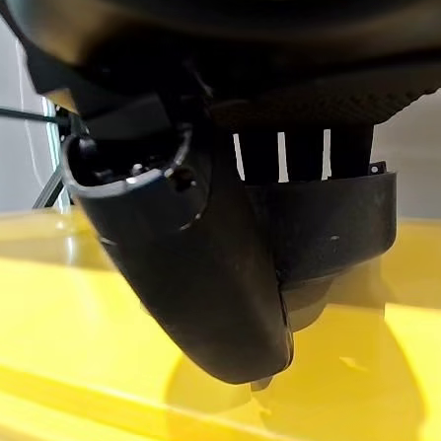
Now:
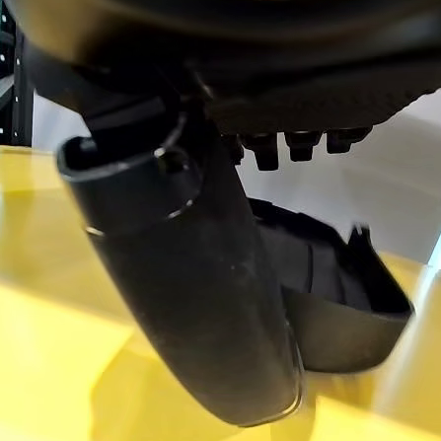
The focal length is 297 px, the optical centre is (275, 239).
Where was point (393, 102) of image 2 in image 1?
on the gripper
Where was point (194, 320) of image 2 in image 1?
on the gripper
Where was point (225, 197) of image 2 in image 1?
on the gripper
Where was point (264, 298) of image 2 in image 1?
on the gripper
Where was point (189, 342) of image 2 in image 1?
on the gripper
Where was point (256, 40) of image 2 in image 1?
on the gripper
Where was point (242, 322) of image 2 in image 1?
on the gripper
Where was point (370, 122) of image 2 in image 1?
on the gripper
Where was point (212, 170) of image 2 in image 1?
on the gripper
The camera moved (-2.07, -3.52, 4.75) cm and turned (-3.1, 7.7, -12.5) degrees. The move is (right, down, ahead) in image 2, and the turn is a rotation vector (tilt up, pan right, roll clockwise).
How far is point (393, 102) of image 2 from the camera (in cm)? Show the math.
Same point in image 1: it moves with the camera, so can't triangulate
Depth ≈ 6.3 cm
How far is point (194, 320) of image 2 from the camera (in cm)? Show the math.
Same point in image 1: it moves with the camera, so can't triangulate
Depth ≈ 6.9 cm
